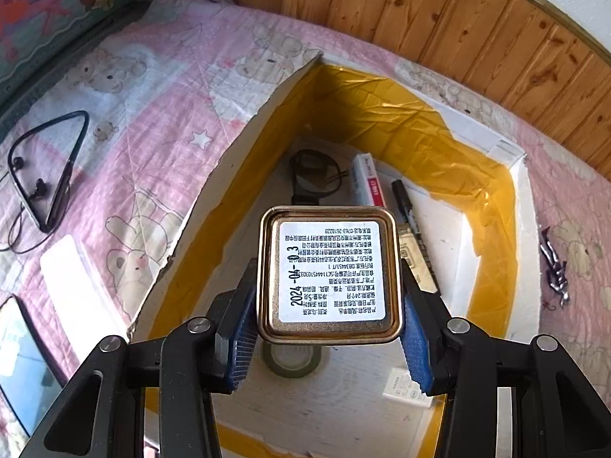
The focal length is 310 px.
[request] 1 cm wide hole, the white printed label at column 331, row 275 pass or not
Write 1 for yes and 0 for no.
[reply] 0
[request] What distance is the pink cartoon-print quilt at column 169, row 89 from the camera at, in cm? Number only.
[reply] 35.6
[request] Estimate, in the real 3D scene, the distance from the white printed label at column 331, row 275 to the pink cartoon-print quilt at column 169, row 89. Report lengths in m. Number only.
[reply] 0.366
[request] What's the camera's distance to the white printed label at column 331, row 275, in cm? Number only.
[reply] 9.6
